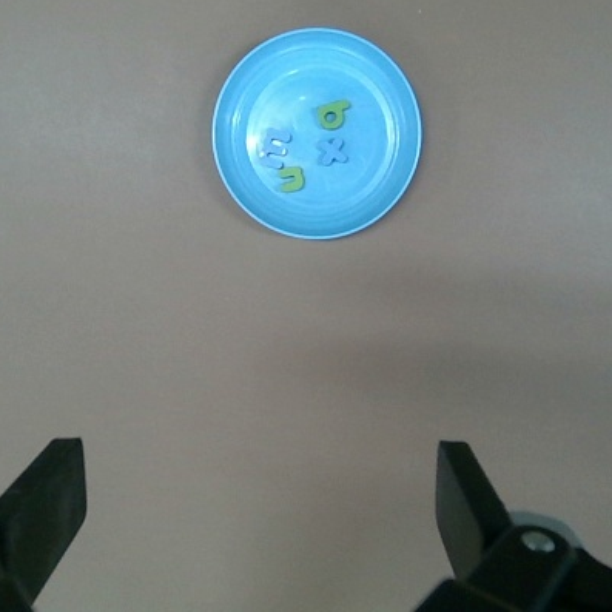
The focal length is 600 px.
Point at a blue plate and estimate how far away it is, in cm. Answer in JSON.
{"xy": [376, 102], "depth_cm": 58.1}
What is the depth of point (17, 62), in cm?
58.1
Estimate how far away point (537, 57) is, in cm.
59.1
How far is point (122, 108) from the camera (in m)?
0.587
